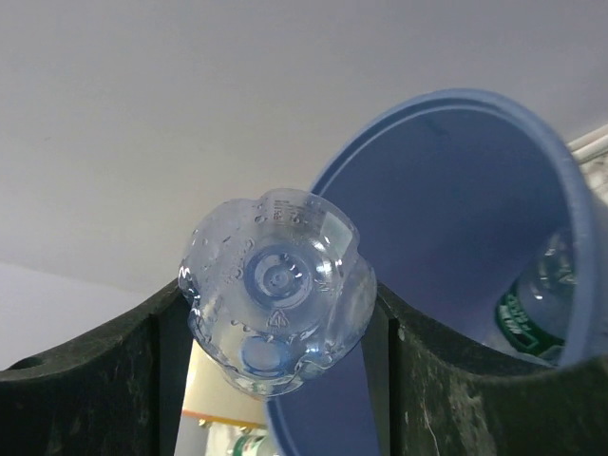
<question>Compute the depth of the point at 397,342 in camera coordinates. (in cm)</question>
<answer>9.2 centimetres</answer>
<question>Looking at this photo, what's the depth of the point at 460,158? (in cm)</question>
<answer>28.7 centimetres</answer>
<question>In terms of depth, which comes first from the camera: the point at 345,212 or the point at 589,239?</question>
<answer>the point at 589,239</answer>
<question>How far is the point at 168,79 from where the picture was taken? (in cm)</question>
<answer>43.1 centimetres</answer>
